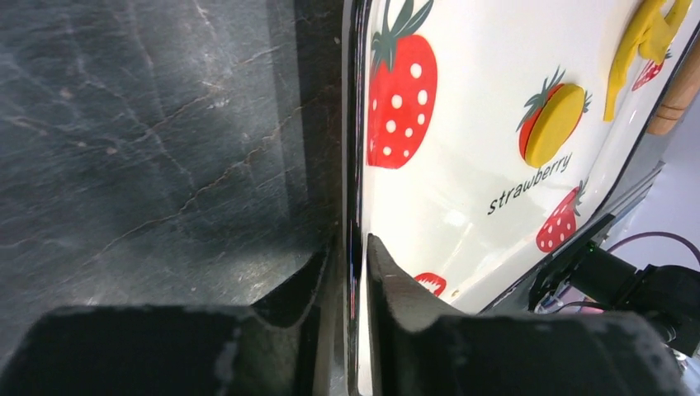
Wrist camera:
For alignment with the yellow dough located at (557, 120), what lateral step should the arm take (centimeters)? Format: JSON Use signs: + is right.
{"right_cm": 12}

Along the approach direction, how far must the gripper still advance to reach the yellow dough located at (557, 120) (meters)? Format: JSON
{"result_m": 0.09}

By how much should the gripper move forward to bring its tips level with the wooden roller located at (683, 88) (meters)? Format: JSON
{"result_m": 0.21}

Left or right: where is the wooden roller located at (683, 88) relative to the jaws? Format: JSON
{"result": "right"}

